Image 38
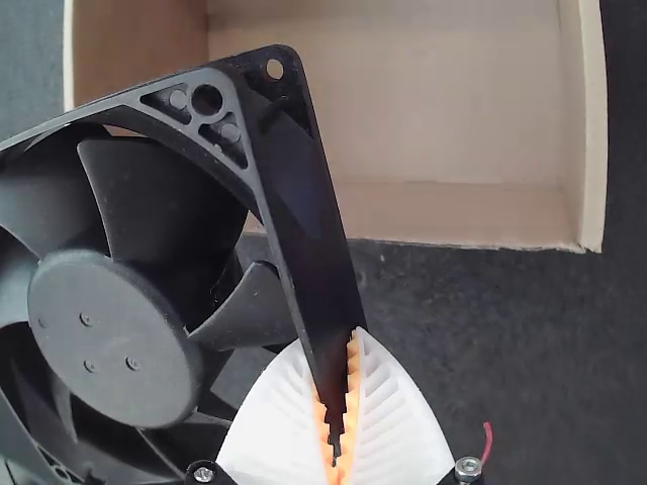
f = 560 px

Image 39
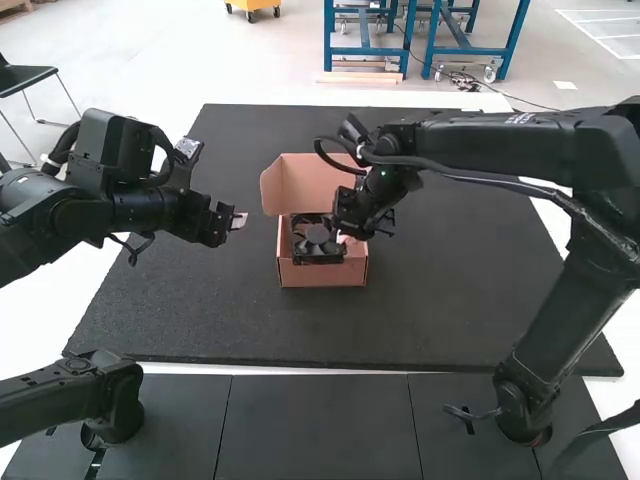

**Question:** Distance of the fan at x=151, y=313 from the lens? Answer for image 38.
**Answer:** 12.6 cm

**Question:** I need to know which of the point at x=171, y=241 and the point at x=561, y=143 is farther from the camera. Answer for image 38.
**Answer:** the point at x=561, y=143

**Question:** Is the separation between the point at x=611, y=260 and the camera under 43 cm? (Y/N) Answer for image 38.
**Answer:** Y

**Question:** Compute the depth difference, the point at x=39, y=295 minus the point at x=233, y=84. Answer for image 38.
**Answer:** 4.0 cm

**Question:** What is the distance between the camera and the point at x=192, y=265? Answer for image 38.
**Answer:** 13.3 cm

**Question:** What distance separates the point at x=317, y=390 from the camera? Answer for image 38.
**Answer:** 12.2 cm

